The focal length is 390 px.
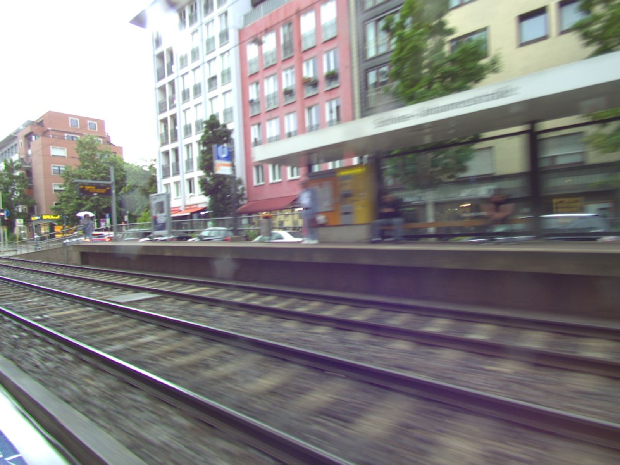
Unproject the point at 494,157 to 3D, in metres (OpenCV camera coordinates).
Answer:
(8.50, -3.39, 18.39)

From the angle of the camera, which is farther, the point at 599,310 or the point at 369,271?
the point at 369,271

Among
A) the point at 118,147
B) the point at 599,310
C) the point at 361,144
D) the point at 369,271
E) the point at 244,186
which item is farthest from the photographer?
the point at 118,147

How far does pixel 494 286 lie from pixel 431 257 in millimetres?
1249

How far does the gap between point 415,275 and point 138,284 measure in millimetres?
7984

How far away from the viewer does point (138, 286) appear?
9968mm

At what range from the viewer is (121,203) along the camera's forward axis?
193 ft

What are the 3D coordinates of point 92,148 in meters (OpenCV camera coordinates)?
(-29.84, -11.19, 51.36)

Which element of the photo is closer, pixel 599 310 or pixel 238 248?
pixel 599 310

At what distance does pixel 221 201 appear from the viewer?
25.2 m

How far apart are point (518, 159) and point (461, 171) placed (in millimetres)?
2437

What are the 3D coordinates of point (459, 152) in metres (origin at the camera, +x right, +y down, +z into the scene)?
(5.83, -3.05, 15.49)

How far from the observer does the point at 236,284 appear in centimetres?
978

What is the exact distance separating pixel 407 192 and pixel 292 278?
3.72 m

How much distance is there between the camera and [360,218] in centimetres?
1052

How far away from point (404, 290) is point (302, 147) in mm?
4261

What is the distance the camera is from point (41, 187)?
2224 inches

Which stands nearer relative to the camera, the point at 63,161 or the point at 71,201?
the point at 71,201

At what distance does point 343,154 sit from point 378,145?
122cm

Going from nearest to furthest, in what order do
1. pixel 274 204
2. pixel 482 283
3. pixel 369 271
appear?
pixel 482 283, pixel 369 271, pixel 274 204

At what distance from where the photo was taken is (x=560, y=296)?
22.1 feet

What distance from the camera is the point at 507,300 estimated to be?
7256 millimetres

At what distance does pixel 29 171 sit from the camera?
61327 millimetres
